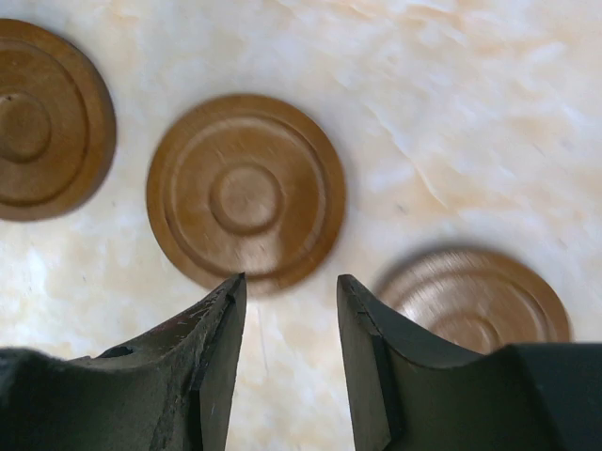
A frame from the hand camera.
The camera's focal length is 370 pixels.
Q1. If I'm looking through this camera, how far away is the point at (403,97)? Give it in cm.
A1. Looks like 19.0 cm.

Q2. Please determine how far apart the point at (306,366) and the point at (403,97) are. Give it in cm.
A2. ~16.1 cm

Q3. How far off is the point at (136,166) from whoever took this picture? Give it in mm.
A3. Depth: 208 mm.

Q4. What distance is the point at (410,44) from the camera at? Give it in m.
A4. Somewhere near 0.185 m.

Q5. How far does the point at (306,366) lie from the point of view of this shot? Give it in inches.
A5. Somewhere near 8.6 in.

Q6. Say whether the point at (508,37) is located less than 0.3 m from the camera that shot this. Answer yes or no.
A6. yes

